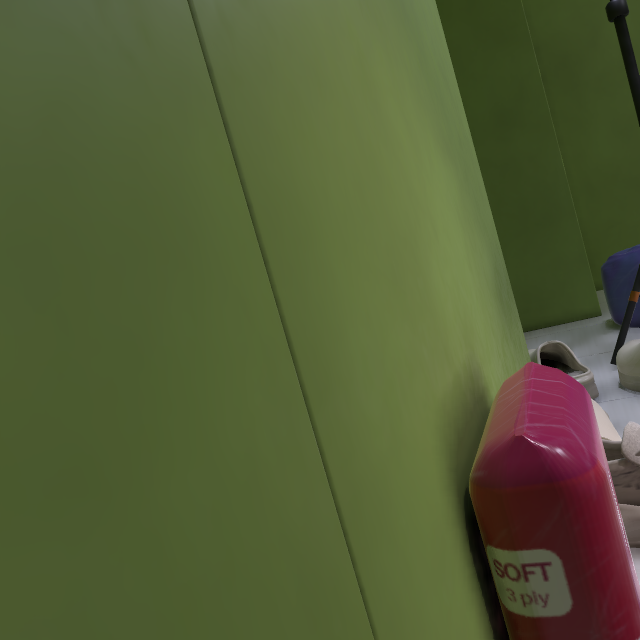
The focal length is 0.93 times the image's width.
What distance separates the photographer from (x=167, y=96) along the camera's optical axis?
194 mm

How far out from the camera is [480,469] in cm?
40.3

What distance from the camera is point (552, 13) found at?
95.02 inches

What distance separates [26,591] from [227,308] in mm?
105

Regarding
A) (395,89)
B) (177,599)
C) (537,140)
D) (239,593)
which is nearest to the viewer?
(177,599)

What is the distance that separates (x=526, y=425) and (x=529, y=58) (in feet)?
6.045

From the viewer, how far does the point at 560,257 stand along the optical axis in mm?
1980

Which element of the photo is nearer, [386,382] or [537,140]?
[386,382]

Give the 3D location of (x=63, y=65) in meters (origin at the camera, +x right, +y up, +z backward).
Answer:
(-0.066, 0.065, -0.153)

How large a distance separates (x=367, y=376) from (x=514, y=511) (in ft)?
0.528

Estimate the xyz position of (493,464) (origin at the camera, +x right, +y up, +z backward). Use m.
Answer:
(0.114, -0.095, -0.393)

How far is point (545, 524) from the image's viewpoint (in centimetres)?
38.0

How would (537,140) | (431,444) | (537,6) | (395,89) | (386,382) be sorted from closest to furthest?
1. (386,382)
2. (431,444)
3. (395,89)
4. (537,140)
5. (537,6)

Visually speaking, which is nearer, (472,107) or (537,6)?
(472,107)

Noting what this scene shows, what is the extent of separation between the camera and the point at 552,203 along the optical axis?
1.961 metres

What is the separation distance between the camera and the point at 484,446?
0.418m

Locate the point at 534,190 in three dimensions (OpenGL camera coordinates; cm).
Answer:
(70.8, 42.7, -197.4)

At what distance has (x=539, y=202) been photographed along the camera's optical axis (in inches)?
77.76

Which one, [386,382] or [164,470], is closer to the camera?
[164,470]

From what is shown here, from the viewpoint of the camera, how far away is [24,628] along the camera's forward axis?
109mm

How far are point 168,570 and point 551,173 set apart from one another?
2041 millimetres

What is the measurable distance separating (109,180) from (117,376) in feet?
0.174

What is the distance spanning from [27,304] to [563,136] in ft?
8.816
